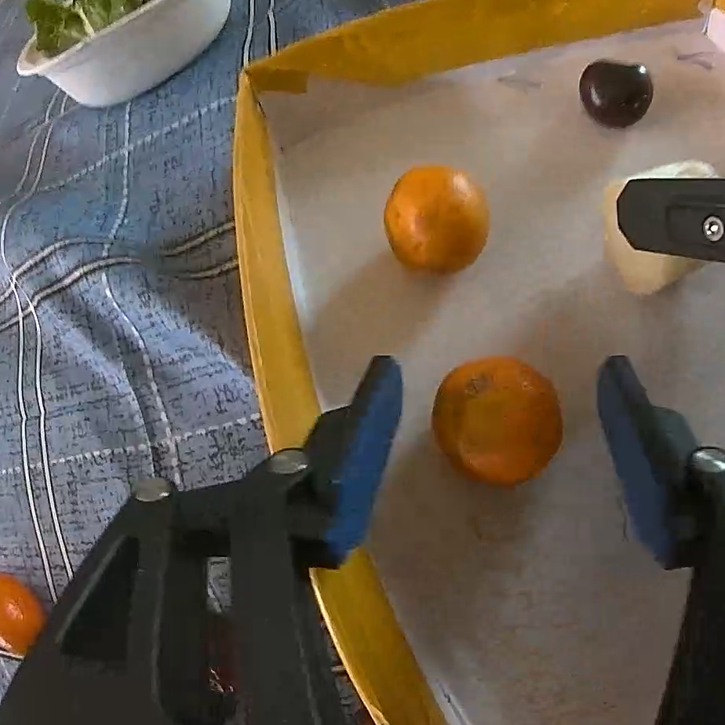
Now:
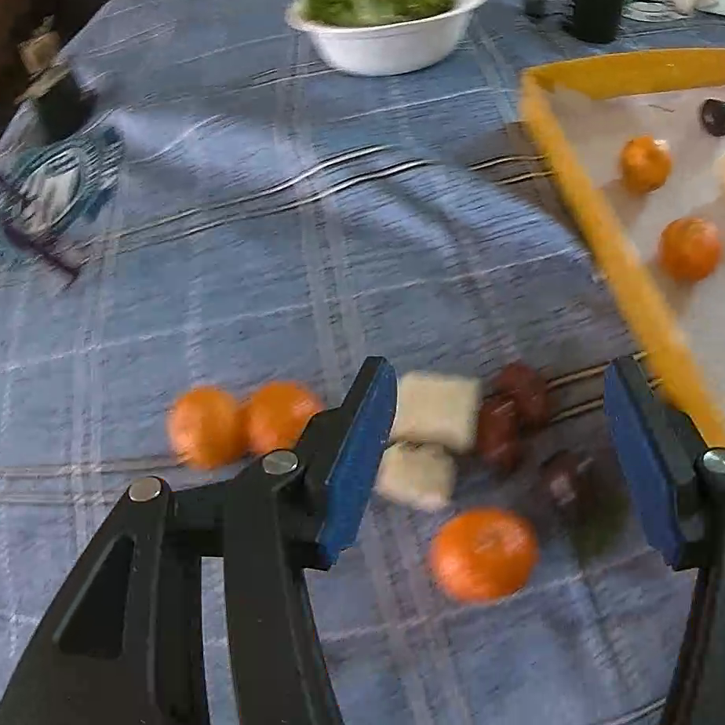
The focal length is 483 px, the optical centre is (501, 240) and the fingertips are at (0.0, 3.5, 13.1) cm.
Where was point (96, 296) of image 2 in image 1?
out of view
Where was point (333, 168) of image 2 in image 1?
[26, 275]
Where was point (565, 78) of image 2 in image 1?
[327, 60]
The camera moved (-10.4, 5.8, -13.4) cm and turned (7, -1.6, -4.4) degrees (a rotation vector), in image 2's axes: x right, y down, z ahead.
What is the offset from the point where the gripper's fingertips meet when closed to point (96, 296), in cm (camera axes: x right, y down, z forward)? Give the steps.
Match in image 1: out of view, so can't triangulate
Depth ≈ 21.5 cm
Right of the camera ≈ -24.6 cm
Down from the camera ≈ 3.4 cm
Offset = (right, down, depth) − fingertips = (-24.6, 3.4, 21.5) − (0.0, 3.5, 13.1) = (-24.6, -0.1, 8.4) cm
Is that point where the fingertips would close? no
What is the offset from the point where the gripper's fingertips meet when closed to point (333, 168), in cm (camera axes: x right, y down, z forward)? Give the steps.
Match in image 1: (26, 275)
Lens distortion: too large to triangulate
Depth ≈ 26.6 cm
Right of the camera ≈ -9.7 cm
Down from the camera ≈ -4.2 cm
Offset = (right, down, depth) − fingertips = (-9.7, -4.2, 26.6) − (0.0, 3.5, 13.1) = (-9.7, -7.7, 13.5) cm
Is that point where the fingertips would close? no
